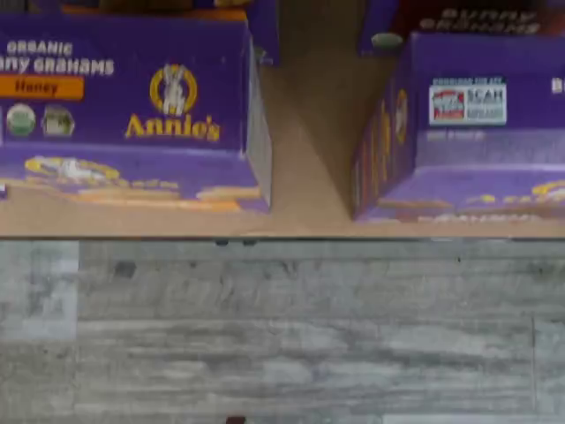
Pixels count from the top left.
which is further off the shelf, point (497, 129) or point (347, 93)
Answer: Point (497, 129)
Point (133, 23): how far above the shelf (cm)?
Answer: Approximately 19.9 cm
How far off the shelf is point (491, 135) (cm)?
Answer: Approximately 20.1 cm
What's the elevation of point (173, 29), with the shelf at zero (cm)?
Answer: Approximately 19.9 cm
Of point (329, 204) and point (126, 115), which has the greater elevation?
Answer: Point (126, 115)
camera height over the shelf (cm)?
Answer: Approximately 37.6 cm
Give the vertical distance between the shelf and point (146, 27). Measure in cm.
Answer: Approximately 19.9 cm
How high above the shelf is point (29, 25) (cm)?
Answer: Approximately 19.9 cm
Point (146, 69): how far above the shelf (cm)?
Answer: Approximately 20.0 cm
